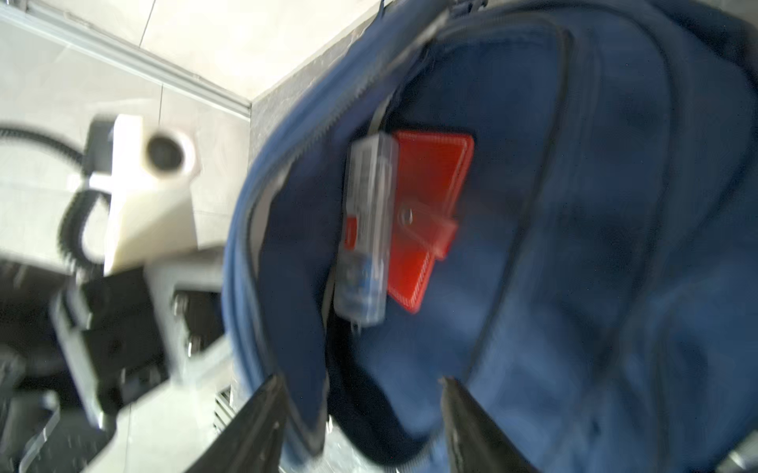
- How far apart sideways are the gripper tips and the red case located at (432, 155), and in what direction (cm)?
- 3.9 centimetres right
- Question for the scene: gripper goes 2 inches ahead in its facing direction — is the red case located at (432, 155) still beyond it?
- Yes
